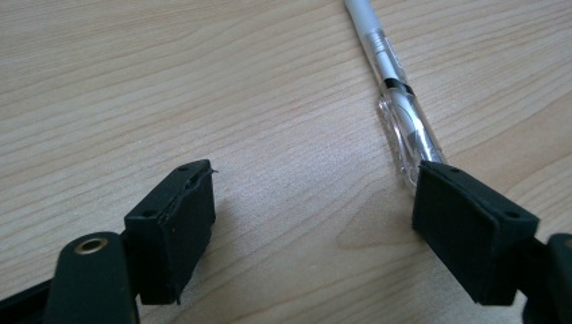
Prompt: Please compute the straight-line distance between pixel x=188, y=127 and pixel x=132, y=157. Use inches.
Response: 1.0 in

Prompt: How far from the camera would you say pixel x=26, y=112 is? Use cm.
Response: It's 12.8 cm away.

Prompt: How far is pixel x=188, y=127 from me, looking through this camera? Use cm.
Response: Pixel x=188, y=127 sits about 12.4 cm away.

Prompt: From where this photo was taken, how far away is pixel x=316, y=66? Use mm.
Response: I'd estimate 142 mm.

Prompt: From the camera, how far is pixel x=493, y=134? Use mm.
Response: The depth is 123 mm.

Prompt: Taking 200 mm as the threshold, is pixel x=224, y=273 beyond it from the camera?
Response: No

